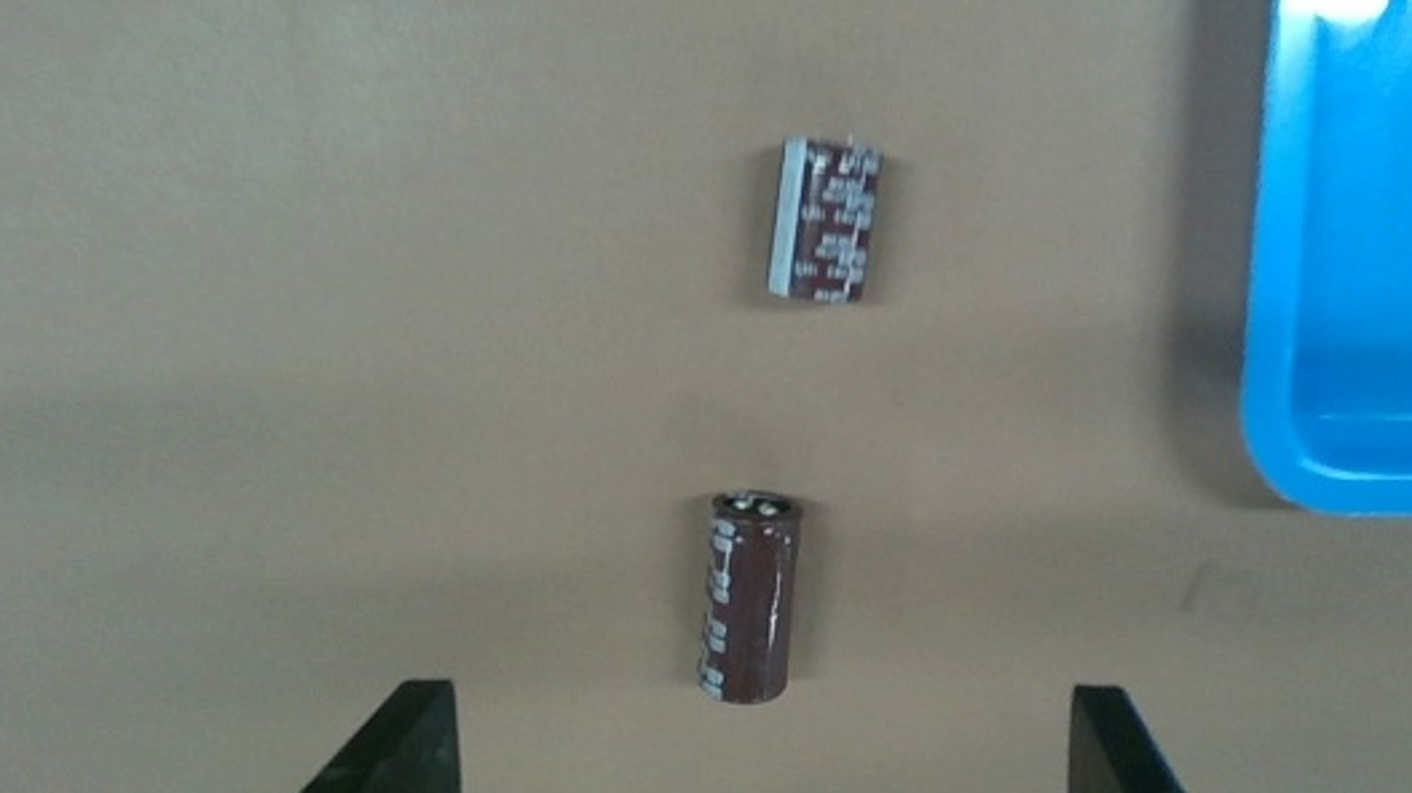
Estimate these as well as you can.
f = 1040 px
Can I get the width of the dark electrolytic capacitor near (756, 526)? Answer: 26 mm
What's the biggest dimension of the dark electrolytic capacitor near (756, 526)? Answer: 66 mm
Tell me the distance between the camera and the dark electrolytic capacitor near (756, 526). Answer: 317 mm
